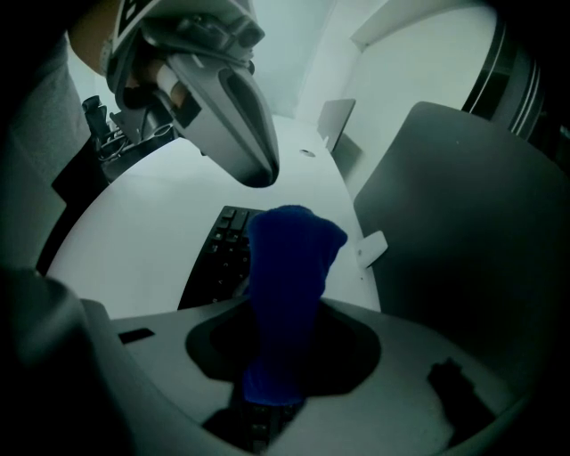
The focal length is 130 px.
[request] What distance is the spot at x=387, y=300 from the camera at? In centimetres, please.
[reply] 14.1 centimetres from the camera.
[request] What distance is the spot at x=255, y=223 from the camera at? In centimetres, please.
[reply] 9.1 centimetres from the camera.
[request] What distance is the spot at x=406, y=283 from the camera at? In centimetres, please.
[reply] 12.2 centimetres from the camera.
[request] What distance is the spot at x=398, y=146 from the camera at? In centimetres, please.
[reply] 16.0 centimetres from the camera.
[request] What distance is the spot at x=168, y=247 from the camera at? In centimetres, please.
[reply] 15.9 centimetres from the camera.
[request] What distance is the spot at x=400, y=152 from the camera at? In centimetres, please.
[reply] 15.7 centimetres from the camera.
